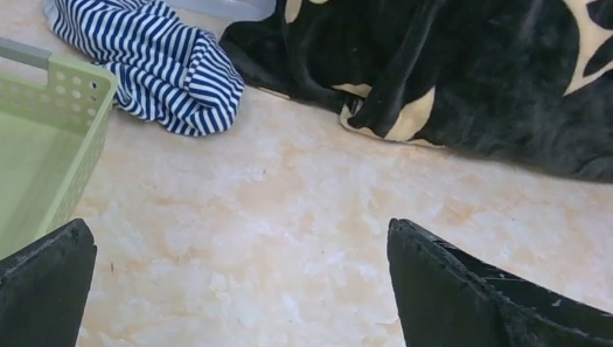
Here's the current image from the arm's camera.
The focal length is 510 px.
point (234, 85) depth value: 51.1 centimeters
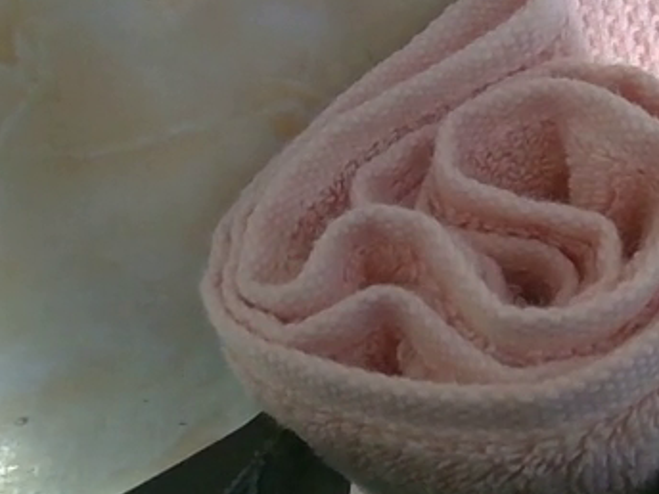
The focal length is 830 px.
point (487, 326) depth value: 9.3 centimeters
